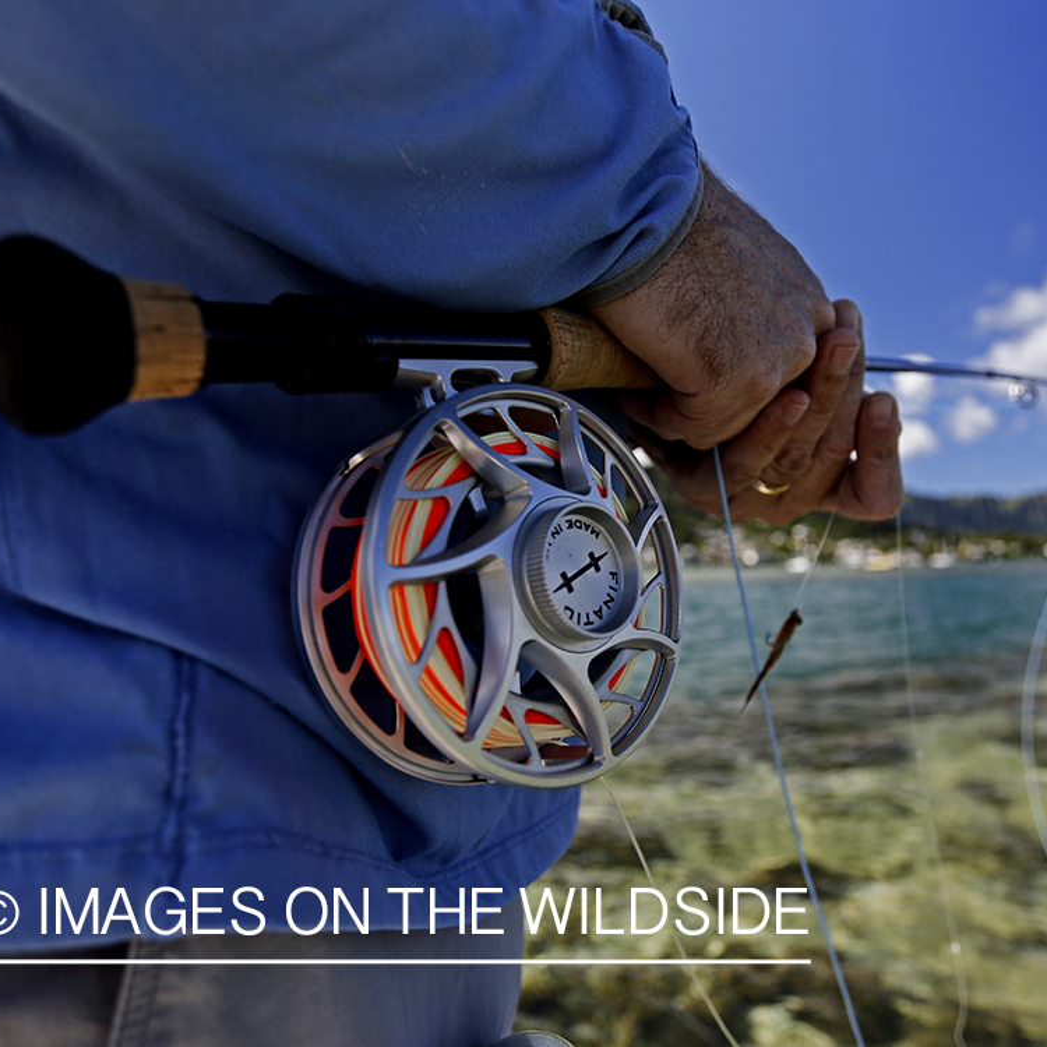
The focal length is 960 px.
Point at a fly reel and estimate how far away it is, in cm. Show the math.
Position in the image: (494, 592)
Edge pixels: (466, 391), (520, 783)
Span in the image = √((520 − 466)² + (783 − 391)²) = 396 px
Actual span ≈ 10.3 cm
Depth = focal length × actual span ÷ span in the image = 960 × 10.3 ÷ 396 = 25.0 cm
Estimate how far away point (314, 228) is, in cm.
23.2
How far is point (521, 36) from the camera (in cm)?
23.4
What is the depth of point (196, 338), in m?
0.199
